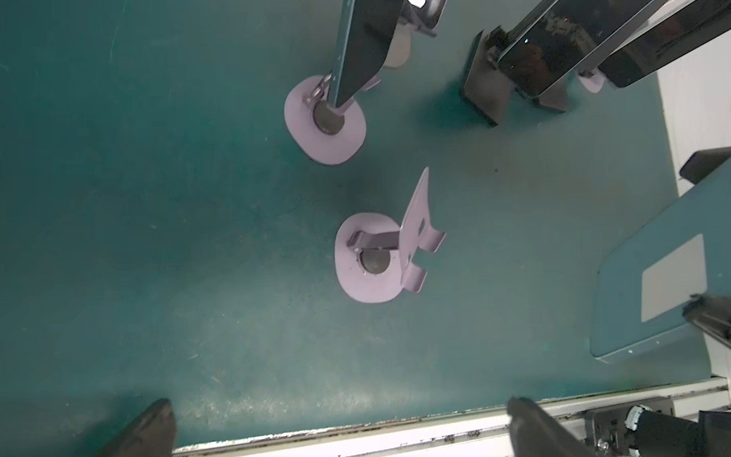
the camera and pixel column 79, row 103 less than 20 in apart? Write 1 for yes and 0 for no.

1

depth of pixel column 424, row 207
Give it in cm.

roughly 27.4 cm

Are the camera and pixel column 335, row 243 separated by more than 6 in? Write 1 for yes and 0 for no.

1

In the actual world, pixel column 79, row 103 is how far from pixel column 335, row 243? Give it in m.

roughly 0.225 m

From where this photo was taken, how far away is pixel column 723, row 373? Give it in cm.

roughly 65.8 cm

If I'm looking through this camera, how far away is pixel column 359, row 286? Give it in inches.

roughly 12.9 in

